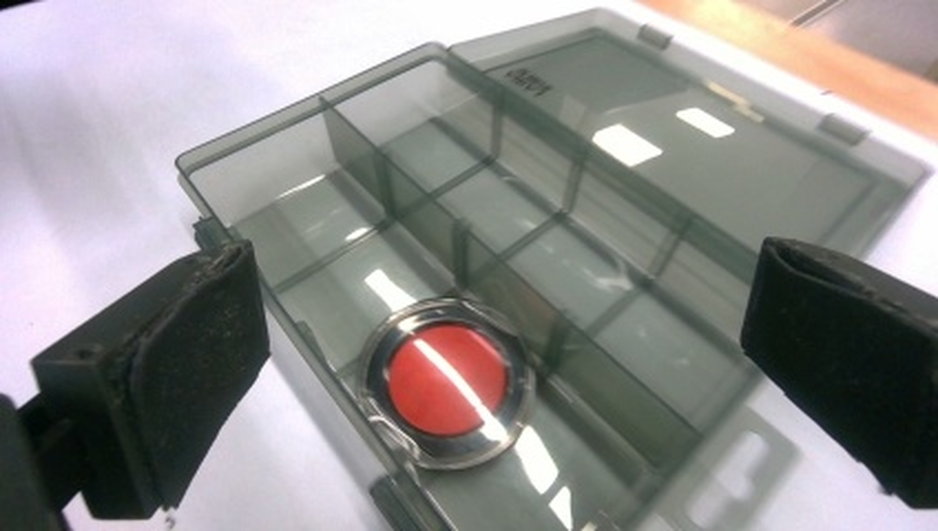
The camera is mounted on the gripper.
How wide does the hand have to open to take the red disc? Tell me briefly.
A grasp on the red disc requires a jaw opening of about 4.2 cm.
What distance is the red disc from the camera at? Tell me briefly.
The red disc is at a depth of 17.2 cm.
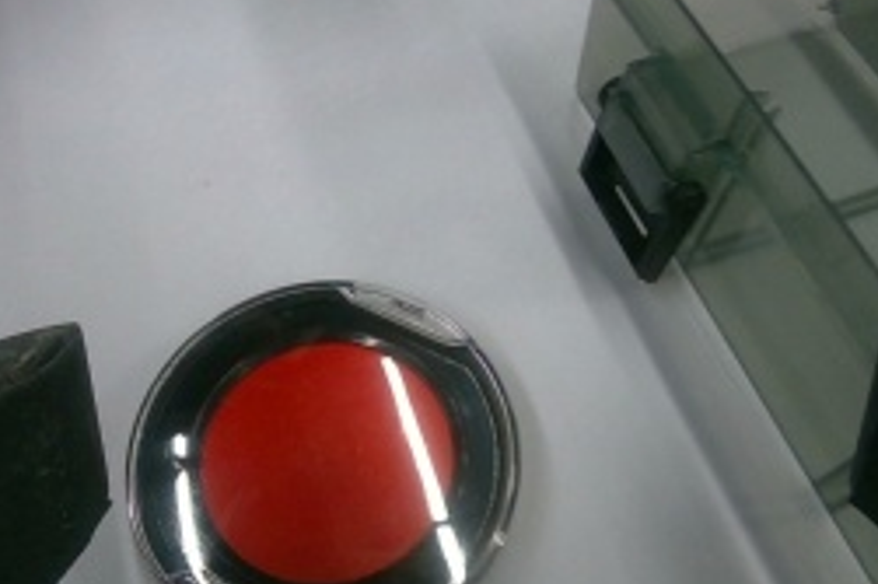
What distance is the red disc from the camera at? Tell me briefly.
The red disc is at a depth of 12.1 cm.
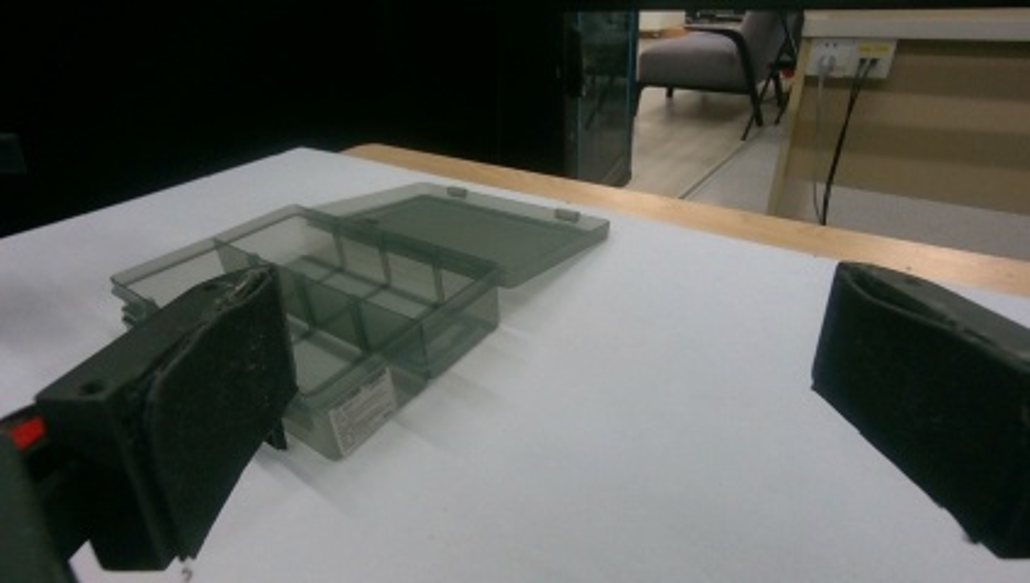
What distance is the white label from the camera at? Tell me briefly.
The white label is at a depth of 23.9 cm.
